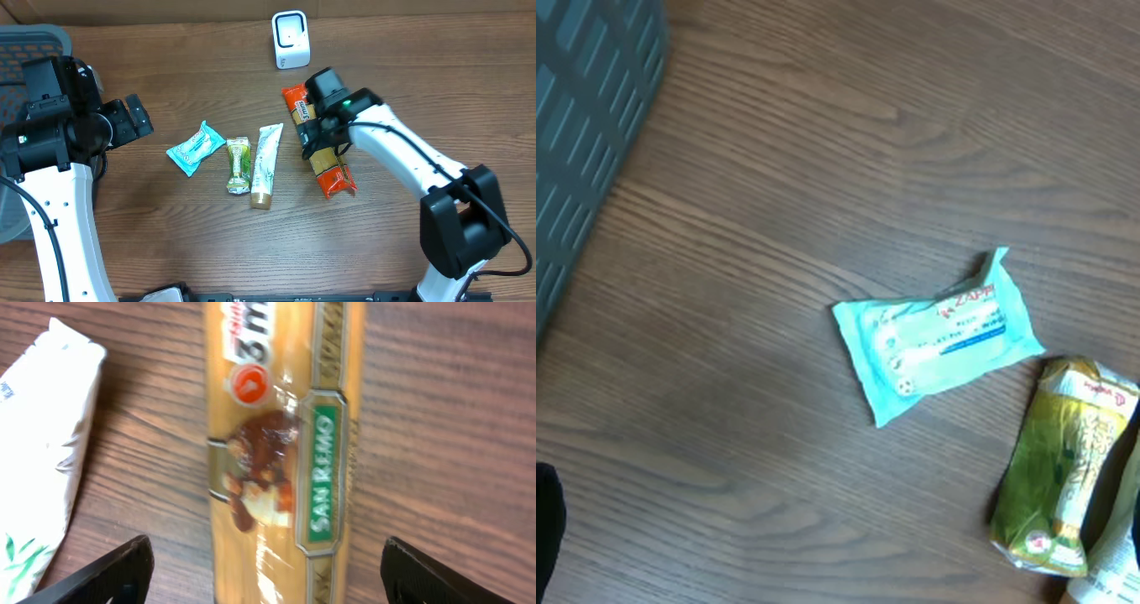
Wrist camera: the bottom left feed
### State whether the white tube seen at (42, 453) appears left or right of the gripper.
Left.

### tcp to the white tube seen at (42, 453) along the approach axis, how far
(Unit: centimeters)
Approximately 4.7 cm.

